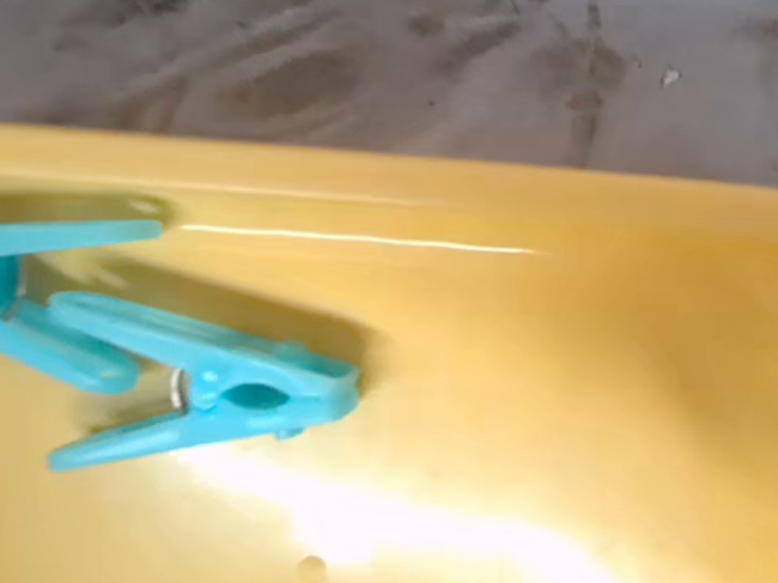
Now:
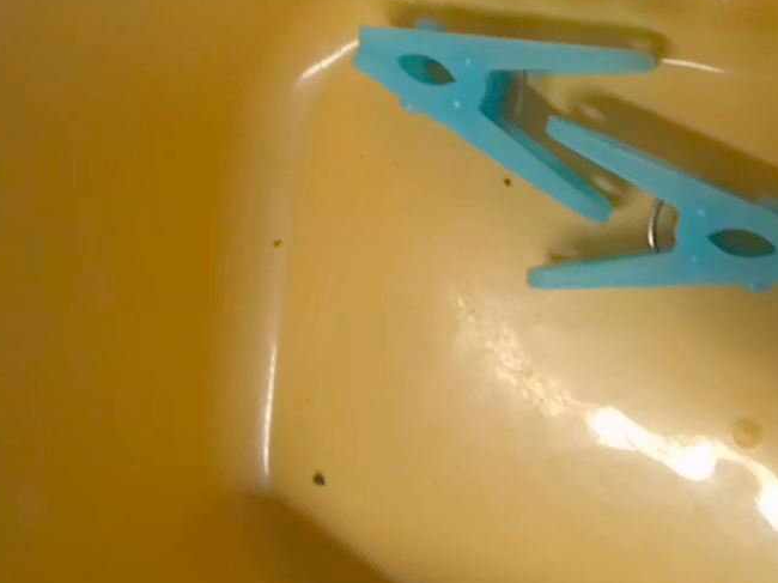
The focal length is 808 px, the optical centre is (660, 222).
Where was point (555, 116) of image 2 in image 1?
[64, 291]
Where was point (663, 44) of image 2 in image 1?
[170, 210]
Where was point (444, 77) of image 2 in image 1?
out of view
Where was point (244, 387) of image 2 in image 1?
out of view
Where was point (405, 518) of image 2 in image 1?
out of view
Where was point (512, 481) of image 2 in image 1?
out of view
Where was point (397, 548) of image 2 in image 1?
out of view
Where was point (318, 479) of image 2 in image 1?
out of view
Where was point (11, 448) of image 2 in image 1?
out of view
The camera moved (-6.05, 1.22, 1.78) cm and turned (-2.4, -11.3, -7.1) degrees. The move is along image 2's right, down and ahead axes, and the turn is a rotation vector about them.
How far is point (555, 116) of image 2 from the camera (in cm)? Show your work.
In image 1: (64, 291)
Lens distortion: small
Corrected for the turn = (64, 291) rotated by (2.4, 11.3, 7.1) degrees = (280, 195)
Disparity in x = 280 - 555 = -275 px
Pixels from centre = 280 - 660 = -380 px
Depth = (focal length * move right - pixels from centre * move ahead) / disparity = (808 * (-6.05) - (-380) * 1.78) / (-275) = (-4888.4 - (-676.4)) / (-275) = -4212 / (-275) = 15.3 cm
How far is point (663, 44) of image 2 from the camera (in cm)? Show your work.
In image 1: (170, 210)
Lens distortion: small, but non-square pixels can throw off triangulation
Estimated depth ~ 15.1 cm
